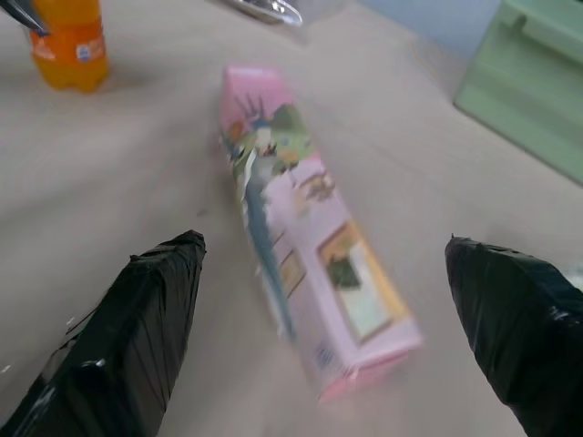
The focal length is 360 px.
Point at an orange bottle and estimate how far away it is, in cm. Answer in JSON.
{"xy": [69, 56], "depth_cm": 29.0}
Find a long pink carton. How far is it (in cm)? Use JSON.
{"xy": [334, 300], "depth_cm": 18.3}
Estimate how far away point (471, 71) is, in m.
0.45
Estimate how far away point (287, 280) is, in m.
0.21
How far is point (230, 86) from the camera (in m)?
0.29
